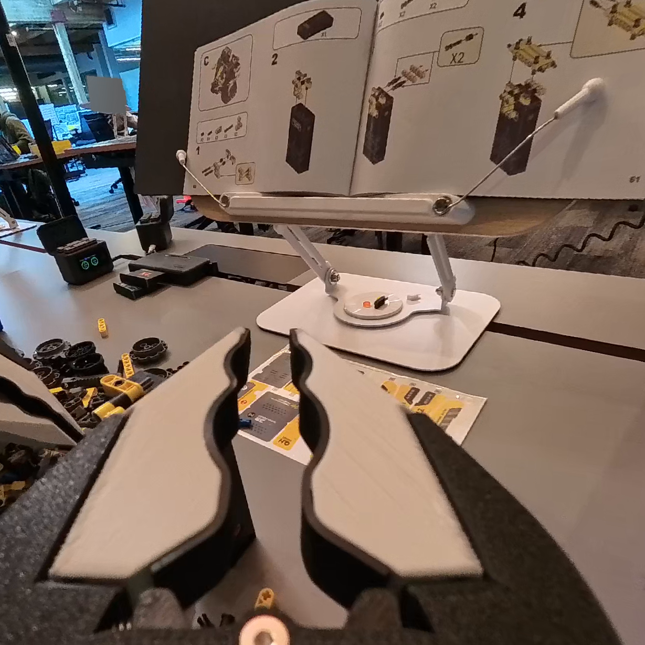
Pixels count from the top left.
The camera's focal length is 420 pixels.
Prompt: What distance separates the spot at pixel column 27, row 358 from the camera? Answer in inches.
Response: 16.4 in.

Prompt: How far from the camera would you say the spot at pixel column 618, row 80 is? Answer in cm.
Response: 26.2 cm.

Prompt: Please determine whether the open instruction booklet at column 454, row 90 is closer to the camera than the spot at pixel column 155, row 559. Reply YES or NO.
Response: NO.

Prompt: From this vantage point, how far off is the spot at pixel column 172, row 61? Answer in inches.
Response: 17.0 in.

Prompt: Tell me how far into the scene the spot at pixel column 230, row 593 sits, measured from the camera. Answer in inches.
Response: 7.9 in.

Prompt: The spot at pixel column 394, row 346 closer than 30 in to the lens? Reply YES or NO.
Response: YES.

